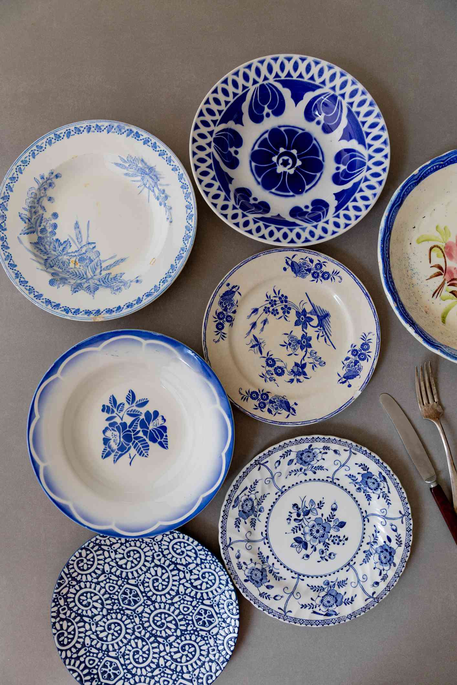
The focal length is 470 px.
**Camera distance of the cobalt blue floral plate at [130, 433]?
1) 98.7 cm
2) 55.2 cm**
2)

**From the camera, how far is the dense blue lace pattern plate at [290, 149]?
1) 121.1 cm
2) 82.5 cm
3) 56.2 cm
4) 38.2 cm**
3)

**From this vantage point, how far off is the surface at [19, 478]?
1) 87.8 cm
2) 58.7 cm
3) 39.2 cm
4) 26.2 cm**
2)

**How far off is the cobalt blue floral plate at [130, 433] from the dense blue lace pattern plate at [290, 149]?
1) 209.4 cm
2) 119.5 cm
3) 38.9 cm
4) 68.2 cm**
3)

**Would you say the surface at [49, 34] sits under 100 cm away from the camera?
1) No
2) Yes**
2)

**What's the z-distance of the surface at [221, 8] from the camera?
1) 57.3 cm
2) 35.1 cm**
1)

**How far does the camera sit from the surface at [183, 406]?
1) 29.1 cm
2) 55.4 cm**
2)

